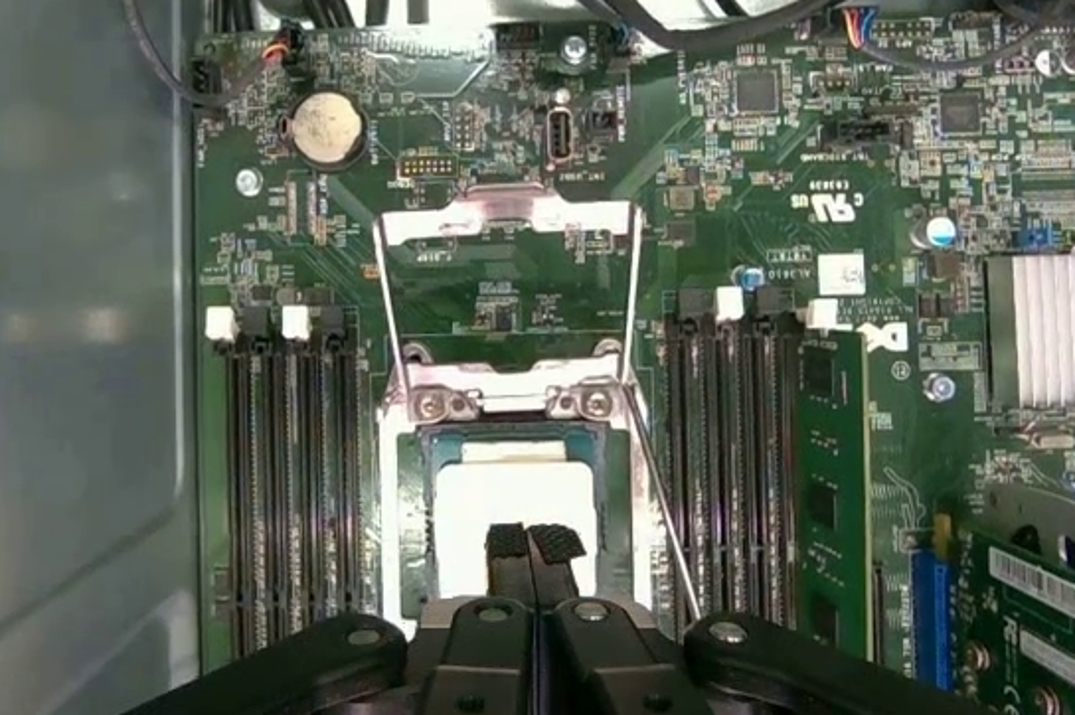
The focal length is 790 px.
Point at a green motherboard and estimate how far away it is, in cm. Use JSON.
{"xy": [745, 239], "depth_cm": 22.3}
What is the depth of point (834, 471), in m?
0.197
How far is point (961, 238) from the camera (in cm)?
22.1
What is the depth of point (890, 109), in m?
0.221
